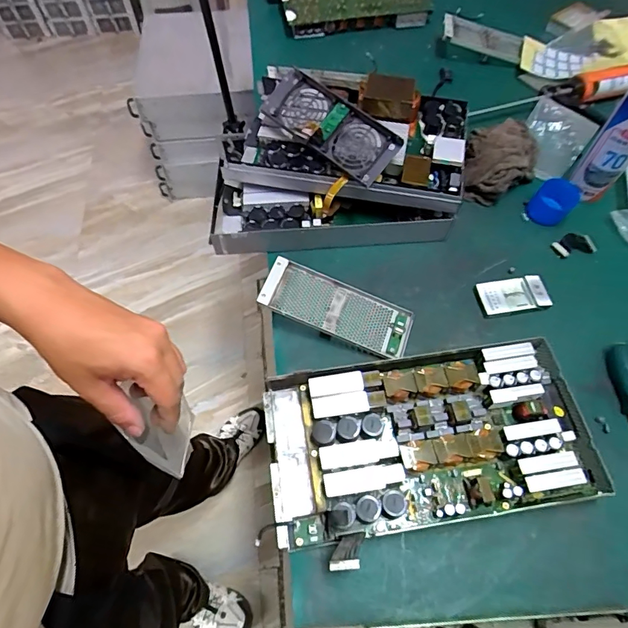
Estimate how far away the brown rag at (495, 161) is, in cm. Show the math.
Endpoints: (497, 123), (496, 202)
True span ≈ 14.3 cm
Span in pixels = sqrt((497 - 496)^2 + (202 - 123)^2) = 79 px
Focal length ≈ 440 px
Distance from the camera = focal length * true span / span in pixels = 440 * 14.3 / 79 = 79.6 cm
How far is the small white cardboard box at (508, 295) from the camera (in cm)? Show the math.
Endpoints: (478, 301), (546, 290)
True span ≈ 10.6 cm
Span in pixels = sqrt((546 - 478)^2 + (301 - 290)^2) = 69 px
Distance from the camera = focal length * true span / span in pixels = 440 * 10.6 / 69 = 67.6 cm
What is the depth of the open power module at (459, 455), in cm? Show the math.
Endpoints: (271, 481), (589, 431)
True span ≈ 41.0 cm
Span in pixels = sqrt((589 - 271)^2 + (481 - 431)^2) = 322 px
Distance from the camera = focal length * true span / span in pixels = 440 * 41.0 / 322 = 56.0 cm
